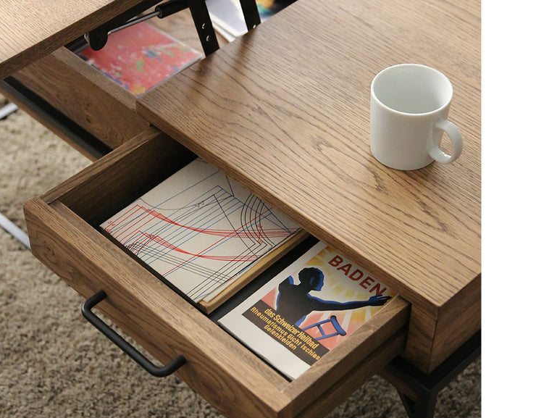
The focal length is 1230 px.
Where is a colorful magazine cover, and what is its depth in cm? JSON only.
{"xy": [306, 310], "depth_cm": 126.4}
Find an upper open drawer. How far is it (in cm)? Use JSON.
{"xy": [178, 317], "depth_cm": 121.0}
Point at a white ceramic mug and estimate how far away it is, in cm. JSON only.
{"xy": [411, 117], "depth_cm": 123.6}
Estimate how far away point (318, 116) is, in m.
1.356
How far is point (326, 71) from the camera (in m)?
1.406
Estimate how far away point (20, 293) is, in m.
1.870
